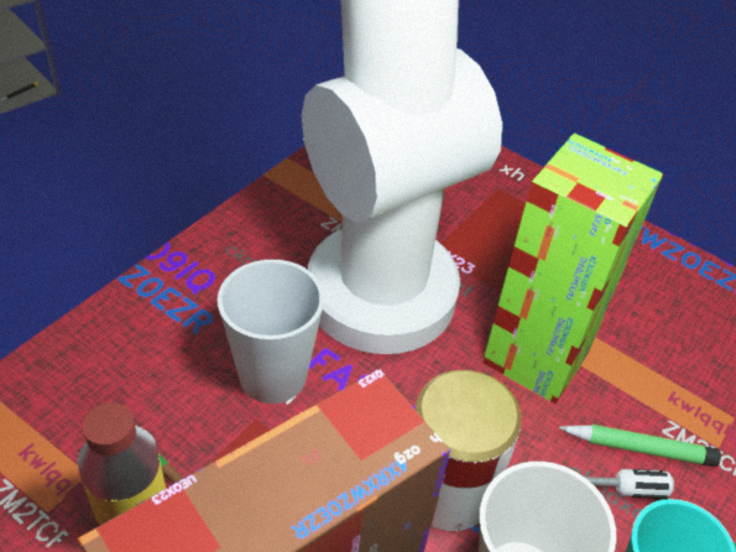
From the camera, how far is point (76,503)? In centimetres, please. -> 64.0
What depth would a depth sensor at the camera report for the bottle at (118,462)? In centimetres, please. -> 54.3
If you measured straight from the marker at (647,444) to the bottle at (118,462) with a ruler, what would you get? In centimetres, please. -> 41.0
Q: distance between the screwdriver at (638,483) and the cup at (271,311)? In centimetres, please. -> 32.4
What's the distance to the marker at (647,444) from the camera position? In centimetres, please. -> 68.5
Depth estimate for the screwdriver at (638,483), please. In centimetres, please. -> 65.3
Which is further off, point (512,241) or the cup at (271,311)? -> point (512,241)
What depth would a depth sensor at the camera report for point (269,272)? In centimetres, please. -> 68.3
